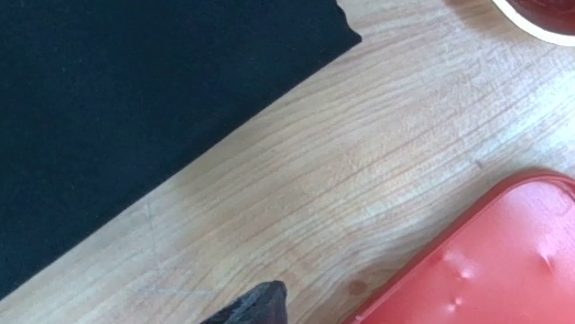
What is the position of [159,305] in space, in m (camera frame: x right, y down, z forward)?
(-0.036, 0.043, 0.219)

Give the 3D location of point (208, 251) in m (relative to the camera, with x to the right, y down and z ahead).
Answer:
(-0.022, 0.027, 0.217)

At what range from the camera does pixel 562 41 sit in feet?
0.607

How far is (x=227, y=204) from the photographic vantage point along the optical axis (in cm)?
21.4

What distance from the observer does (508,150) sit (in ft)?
0.698

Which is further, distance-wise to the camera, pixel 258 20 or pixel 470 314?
pixel 470 314

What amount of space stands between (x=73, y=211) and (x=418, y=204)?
3.75 inches

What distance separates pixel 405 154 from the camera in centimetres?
21.2

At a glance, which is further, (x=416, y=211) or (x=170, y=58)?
(x=416, y=211)

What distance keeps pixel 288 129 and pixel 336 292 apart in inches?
2.04

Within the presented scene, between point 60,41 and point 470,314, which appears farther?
point 470,314

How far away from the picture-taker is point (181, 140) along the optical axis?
0.199 metres

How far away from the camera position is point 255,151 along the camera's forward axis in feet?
0.695

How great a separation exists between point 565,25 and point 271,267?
111 millimetres

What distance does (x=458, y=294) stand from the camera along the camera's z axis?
0.219 meters

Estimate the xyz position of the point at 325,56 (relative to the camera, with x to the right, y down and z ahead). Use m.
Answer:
(0.011, -0.028, 0.196)

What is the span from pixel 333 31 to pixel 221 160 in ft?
0.162

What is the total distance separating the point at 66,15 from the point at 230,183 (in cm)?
5.9

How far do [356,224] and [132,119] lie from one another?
0.225ft

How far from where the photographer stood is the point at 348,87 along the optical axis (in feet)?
0.685

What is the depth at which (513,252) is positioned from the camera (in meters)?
0.217
